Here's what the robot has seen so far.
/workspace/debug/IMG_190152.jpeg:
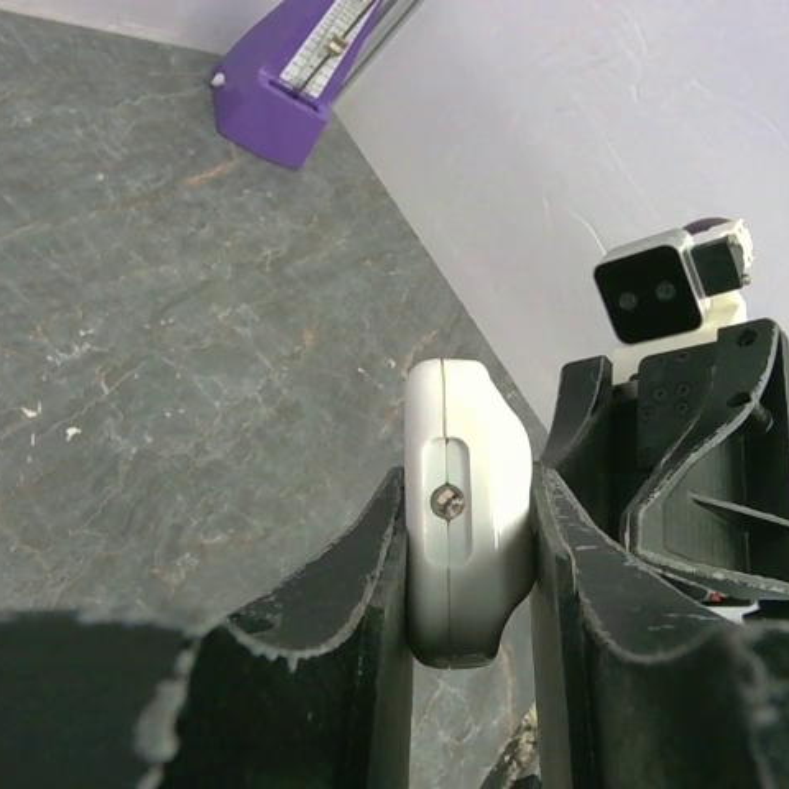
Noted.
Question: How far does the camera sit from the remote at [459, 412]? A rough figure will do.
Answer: Approximately 11 cm

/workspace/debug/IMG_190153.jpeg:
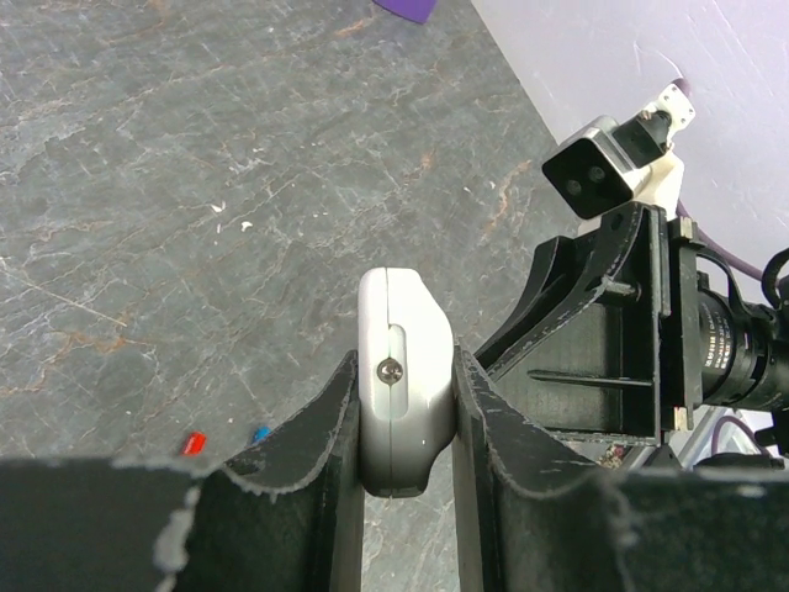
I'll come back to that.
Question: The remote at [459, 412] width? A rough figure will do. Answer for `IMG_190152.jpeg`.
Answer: Approximately 2 cm

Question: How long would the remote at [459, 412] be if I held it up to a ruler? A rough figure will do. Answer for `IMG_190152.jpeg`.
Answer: Approximately 5 cm

